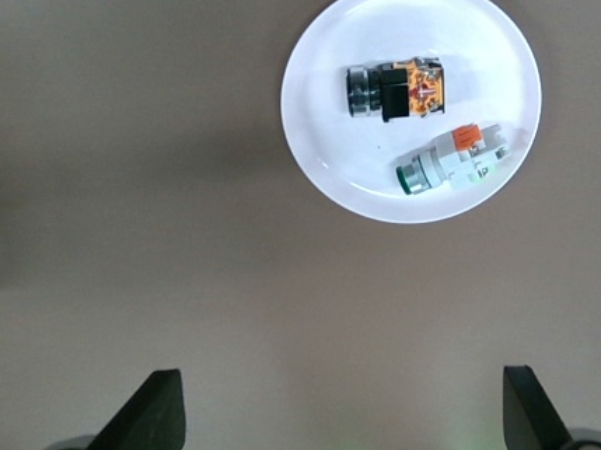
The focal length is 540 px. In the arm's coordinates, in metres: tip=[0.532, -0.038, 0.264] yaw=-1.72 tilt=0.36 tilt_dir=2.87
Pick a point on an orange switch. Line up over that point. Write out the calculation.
Orange switch: at (397, 90)
Where the gripper would land: (373, 111)
Error right in the image ≈ 0.016 m
Error up in the image ≈ 0.016 m
Image right, in the arm's axes = (cos(yaw), sin(yaw)) = (cos(-1.72), sin(-1.72)) = (-0.149, -0.989)
Image up, in the arm's axes = (-sin(yaw), cos(yaw)) = (0.989, -0.149)
Move = error right × image right + error up × image up = 0.016 × (-0.149, -0.989) + 0.016 × (0.989, -0.149) = (0.013, -0.018) m
Goal = tip + move = (0.532, -0.038) + (0.013, -0.018) = (0.545, -0.056) m
Distance to move = √(0.013² + (-0.018)²) = 0.022 m
Lined up already (within 0.02 m)? 0.022 ≥ 0.02, so no
